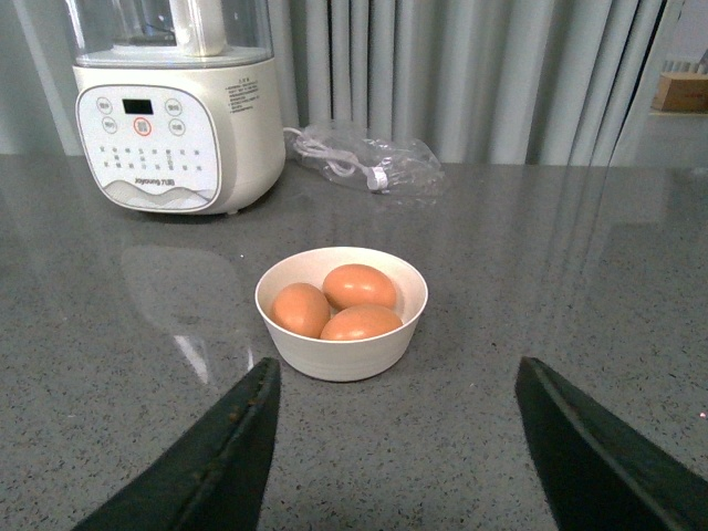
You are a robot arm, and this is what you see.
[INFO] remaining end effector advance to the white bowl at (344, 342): 0.127 metres.
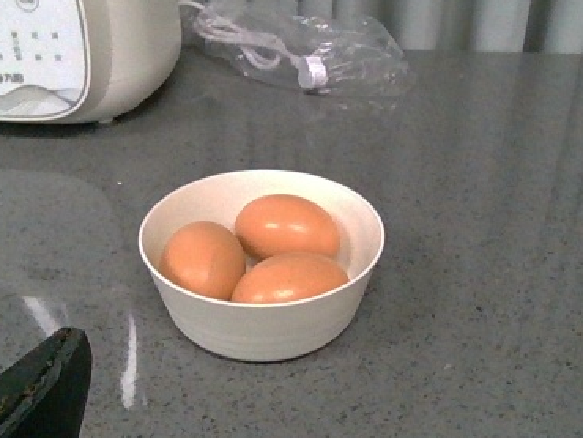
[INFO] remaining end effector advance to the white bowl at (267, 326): 0.132 metres.
